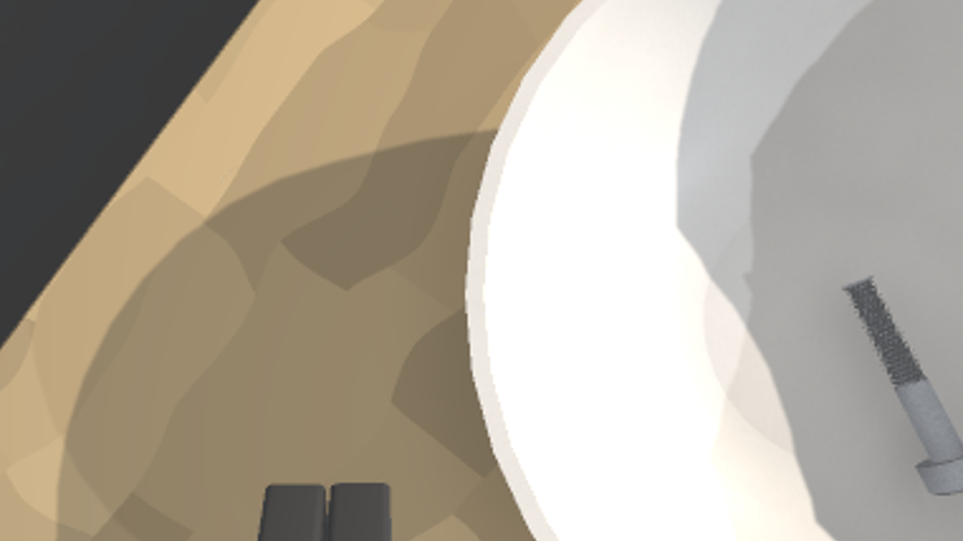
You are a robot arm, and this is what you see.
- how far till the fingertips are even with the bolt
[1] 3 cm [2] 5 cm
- 1
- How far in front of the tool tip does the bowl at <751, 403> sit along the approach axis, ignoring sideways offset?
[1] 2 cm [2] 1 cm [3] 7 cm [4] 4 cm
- 4
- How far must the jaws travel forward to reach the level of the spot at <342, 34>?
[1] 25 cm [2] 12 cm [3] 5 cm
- 2
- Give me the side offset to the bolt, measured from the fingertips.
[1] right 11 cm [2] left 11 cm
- 1
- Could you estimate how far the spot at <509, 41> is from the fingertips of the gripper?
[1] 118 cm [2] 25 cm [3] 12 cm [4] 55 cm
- 3
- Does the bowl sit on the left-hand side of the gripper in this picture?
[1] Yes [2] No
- 2
